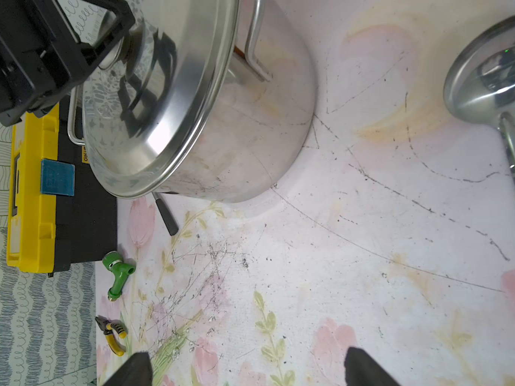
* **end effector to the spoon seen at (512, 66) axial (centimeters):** 14.6
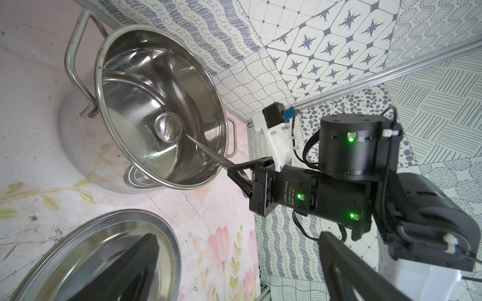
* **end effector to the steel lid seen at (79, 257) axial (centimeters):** 9.9
